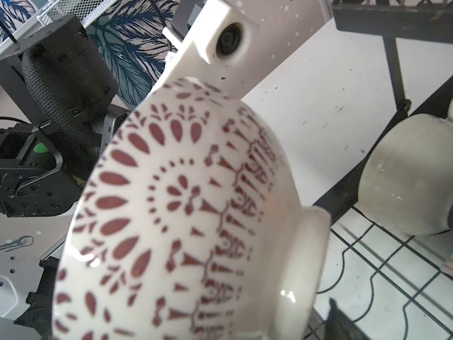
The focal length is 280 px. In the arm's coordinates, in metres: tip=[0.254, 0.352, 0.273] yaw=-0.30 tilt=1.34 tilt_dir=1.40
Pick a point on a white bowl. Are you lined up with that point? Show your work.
White bowl: at (424, 184)
Where the gripper would land if it went straight down: (203, 322)
Offset right in the picture ~ 0.130 m
Offset up in the picture ~ 0.126 m
Picture right, in the arm's axes = (cos(yaw), sin(yaw)) = (cos(-0.30), sin(-0.30)) = (0.955, -0.296)
Picture up, in the arm's axes = (-sin(yaw), cos(yaw)) = (0.296, 0.955)
Move = offset right * picture right + offset up * picture up = 0.130 * (0.955, -0.296) + 0.126 * (0.296, 0.955) = (0.161, 0.082) m
Target = tip + move = (0.254, 0.352) + (0.161, 0.082) = (0.415, 0.434) m
Length of the move = sqrt(0.161**2 + 0.082**2) = 0.181 m
Lined up (within 0.02 m)? 0.181 >= 0.02, so no
